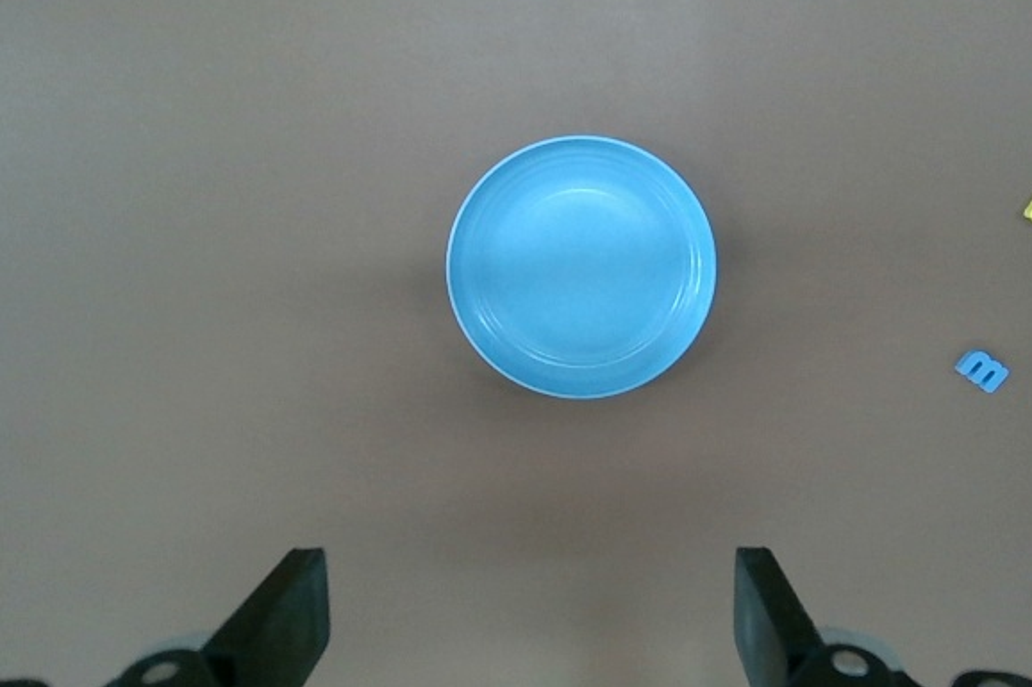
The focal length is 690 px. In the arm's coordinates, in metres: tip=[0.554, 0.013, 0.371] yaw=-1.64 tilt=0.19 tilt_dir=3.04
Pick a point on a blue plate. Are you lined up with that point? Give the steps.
Blue plate: at (581, 266)
Spot straight below the gripper: (565, 247)
Error right in the image ~ 0.011 m
Error up in the image ~ -0.015 m
Image right, in the arm's axes = (cos(yaw), sin(yaw)) = (cos(-1.64), sin(-1.64)) = (-0.069, -0.998)
Image up, in the arm's axes = (-sin(yaw), cos(yaw)) = (0.998, -0.069)
Move = error right * image right + error up * image up = 0.011 * (-0.069, -0.998) + (-0.015) * (0.998, -0.069) = (-0.016, -0.010) m
Target = tip + move = (0.554, 0.013) + (-0.016, -0.010) = (0.538, 0.003) m
Length of the move = sqrt((-0.016)**2 + (-0.010)**2) = 0.019 m
Lined up (within 0.02 m)? 0.019 < 0.02, so yes
